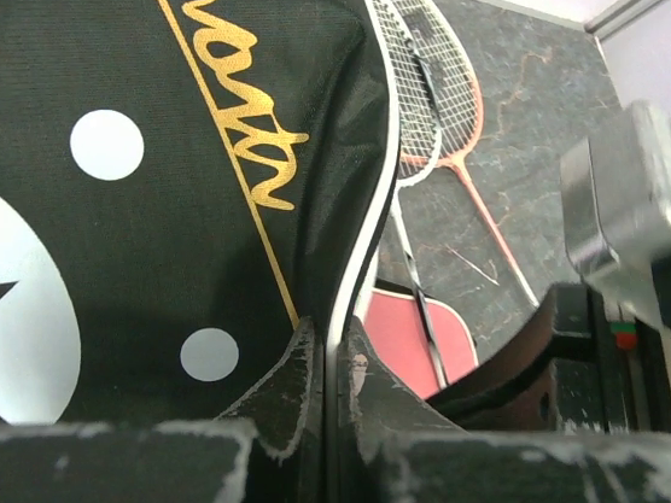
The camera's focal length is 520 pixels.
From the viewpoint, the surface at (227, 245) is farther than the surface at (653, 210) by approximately 3.8 in.
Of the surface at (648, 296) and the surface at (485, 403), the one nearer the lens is the surface at (648, 296).
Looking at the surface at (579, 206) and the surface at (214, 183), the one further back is the surface at (214, 183).
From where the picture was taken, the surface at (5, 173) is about 6.9 in away.
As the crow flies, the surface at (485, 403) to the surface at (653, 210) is 3.9 in.
